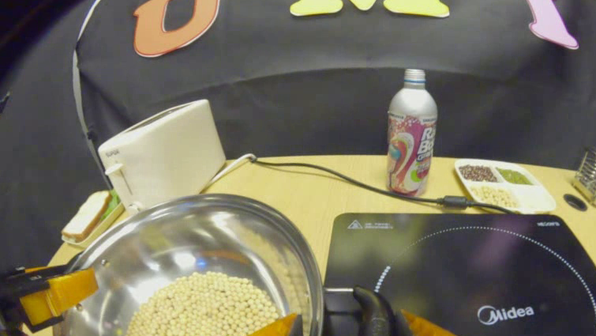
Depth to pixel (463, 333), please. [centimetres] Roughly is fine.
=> 10 cm
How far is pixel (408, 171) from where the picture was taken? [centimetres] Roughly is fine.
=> 32 cm
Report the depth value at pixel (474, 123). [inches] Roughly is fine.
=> 19 in
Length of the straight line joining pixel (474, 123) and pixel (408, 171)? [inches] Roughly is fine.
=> 14 in
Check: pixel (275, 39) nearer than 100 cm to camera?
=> Yes
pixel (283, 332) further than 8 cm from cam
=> Yes
